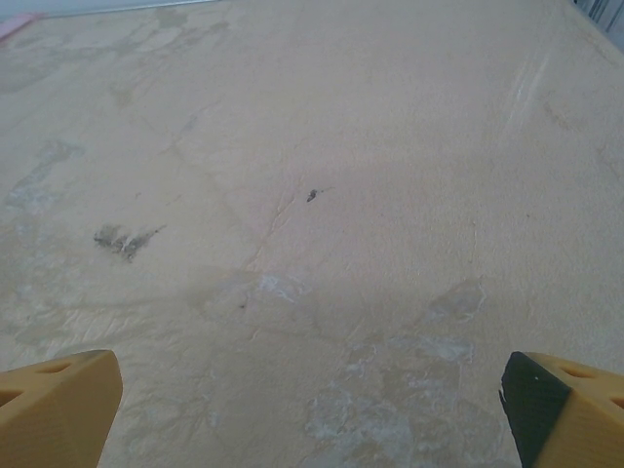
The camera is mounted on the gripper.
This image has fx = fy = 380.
Need the farther of pixel x=589, y=235 and pixel x=579, y=405 from the camera.
Comparing how far pixel x=589, y=235 and pixel x=579, y=405 are from the camera, the farther is pixel x=589, y=235.
In this image, is pixel x=515, y=265 over 0.07 m away from the camera?
yes
Pixel x=307, y=392 from pixel x=589, y=235, distance?
From pixel x=307, y=392 to pixel x=589, y=235 it is 0.144 m.
What's the depth to pixel x=40, y=319?
Pixel x=40, y=319 is at a depth of 0.163 m.
Distance, pixel x=515, y=265 to pixel x=579, y=405?
A straight line from pixel x=515, y=265 to pixel x=579, y=405 would be 0.106 m long.
How much is the distance from pixel x=329, y=371 to pixel x=137, y=140?
The segment joining pixel x=329, y=371 and pixel x=137, y=140 has a length of 0.180 m.
